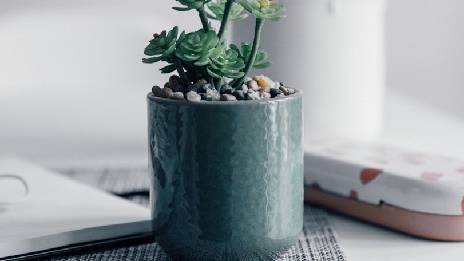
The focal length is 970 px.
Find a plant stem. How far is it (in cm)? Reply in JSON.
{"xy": [252, 51], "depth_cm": 47.7}
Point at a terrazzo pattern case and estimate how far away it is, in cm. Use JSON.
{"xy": [409, 189], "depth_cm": 52.2}
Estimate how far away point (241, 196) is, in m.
0.464
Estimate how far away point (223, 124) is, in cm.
45.8
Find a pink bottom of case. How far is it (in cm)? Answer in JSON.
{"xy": [415, 218], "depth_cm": 52.5}
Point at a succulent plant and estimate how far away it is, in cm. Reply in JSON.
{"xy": [210, 40], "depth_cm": 46.2}
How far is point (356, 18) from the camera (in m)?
0.700
